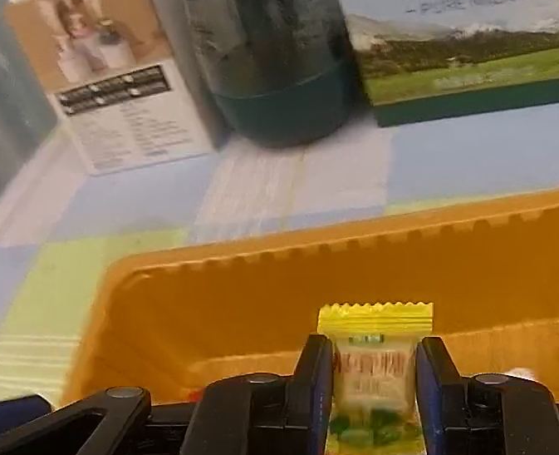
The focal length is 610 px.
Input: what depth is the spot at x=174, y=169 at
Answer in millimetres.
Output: 528
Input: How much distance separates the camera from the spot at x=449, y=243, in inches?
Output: 10.9
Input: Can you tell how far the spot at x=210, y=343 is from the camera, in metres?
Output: 0.349
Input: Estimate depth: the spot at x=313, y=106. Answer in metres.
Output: 0.458
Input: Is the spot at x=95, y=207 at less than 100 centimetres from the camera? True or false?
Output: True.
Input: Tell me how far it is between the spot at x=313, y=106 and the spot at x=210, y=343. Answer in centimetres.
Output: 20.0
